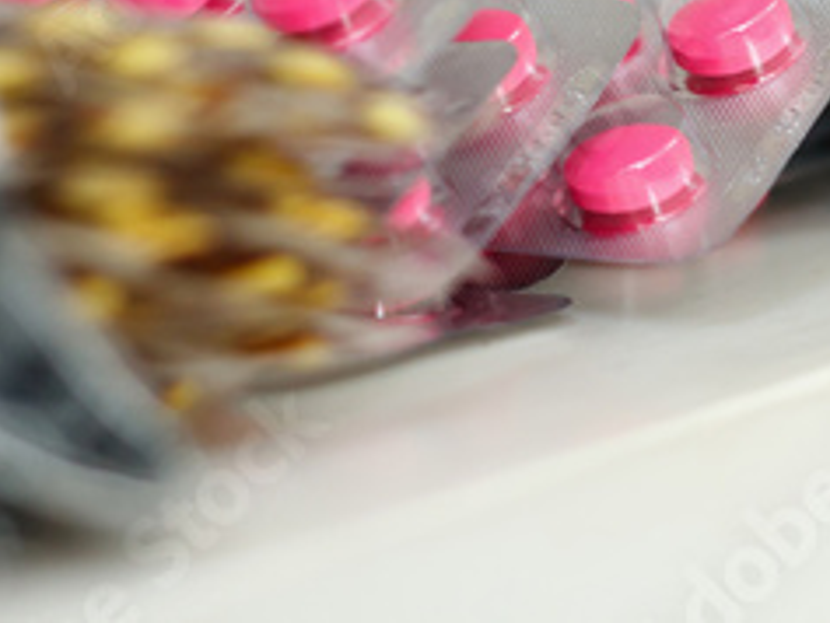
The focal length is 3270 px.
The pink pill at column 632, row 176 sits 0.257 meters from the camera.
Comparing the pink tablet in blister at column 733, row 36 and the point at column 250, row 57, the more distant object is the pink tablet in blister at column 733, row 36.
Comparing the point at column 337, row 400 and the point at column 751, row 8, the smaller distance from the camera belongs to the point at column 337, row 400.
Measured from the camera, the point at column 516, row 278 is 0.261 meters away.
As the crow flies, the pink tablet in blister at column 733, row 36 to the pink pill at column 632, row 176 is 0.017 meters.
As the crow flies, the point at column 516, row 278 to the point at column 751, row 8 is 0.030 meters.
